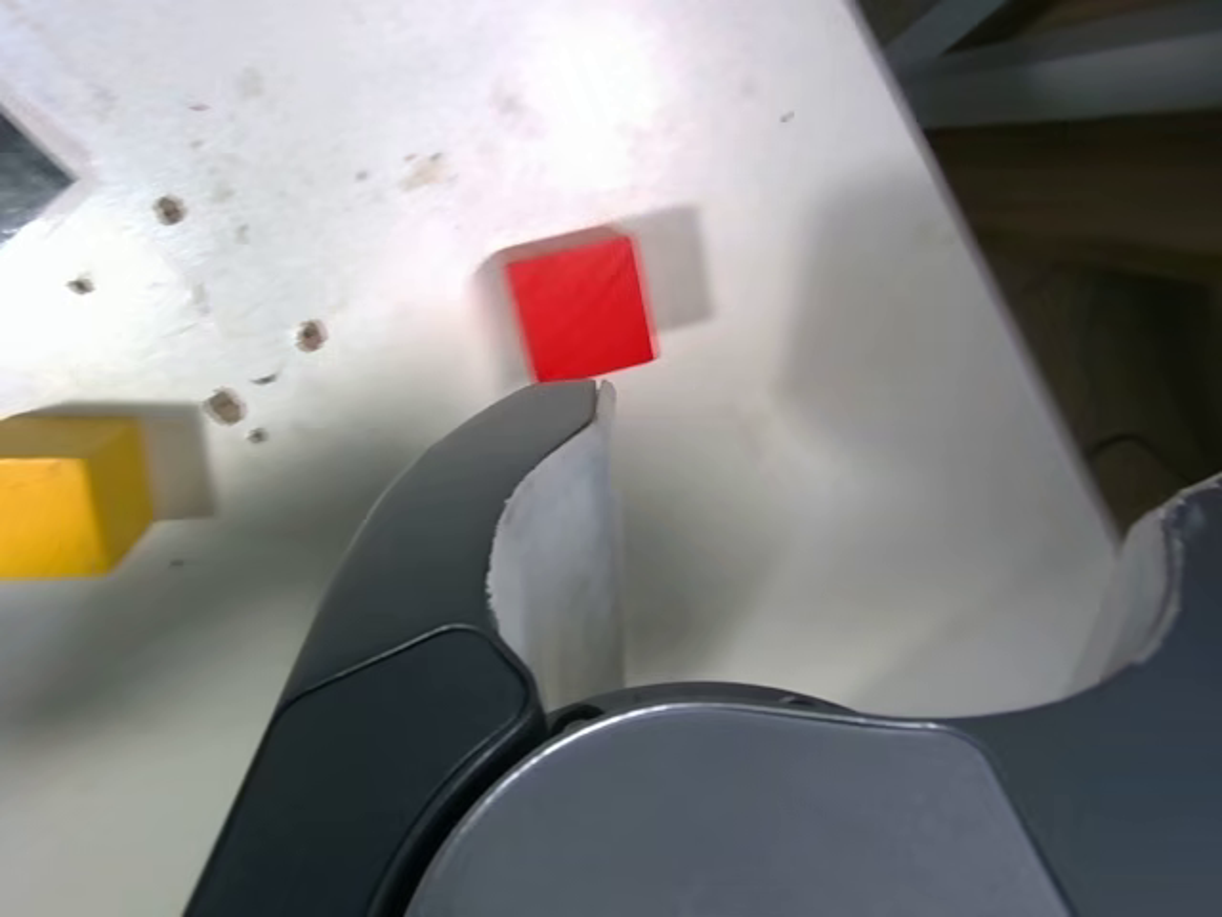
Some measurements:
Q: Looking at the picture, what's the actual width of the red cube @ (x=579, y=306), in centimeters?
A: 4.0 centimeters
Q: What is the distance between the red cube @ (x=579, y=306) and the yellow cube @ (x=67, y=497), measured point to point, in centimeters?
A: 16.3 centimeters
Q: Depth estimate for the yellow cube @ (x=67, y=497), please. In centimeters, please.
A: 22.0 centimeters
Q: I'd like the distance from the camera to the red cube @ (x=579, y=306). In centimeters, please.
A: 22.9 centimeters
